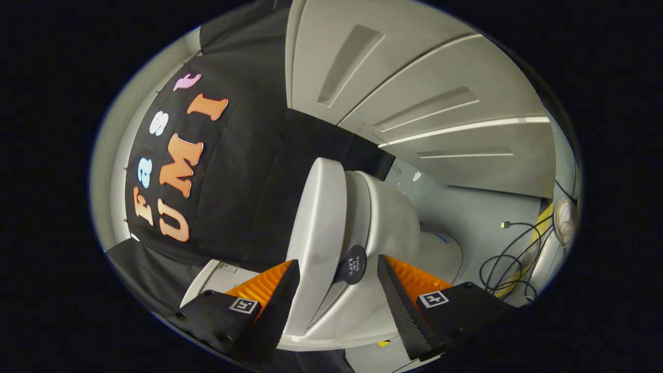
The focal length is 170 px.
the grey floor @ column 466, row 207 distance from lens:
34 cm
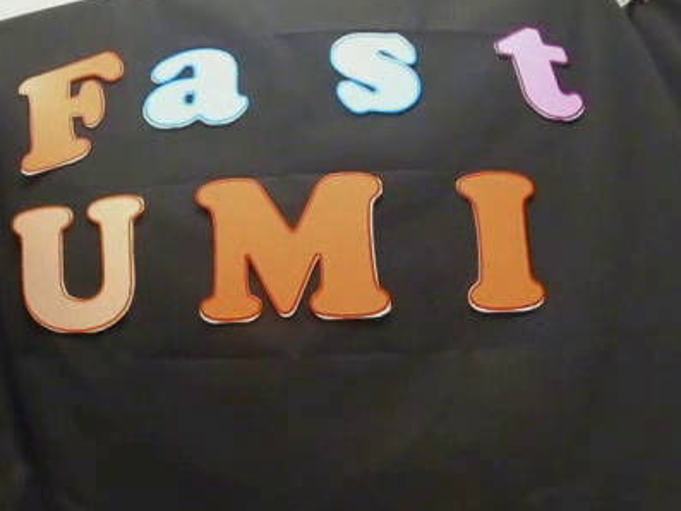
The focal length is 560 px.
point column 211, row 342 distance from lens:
109 cm
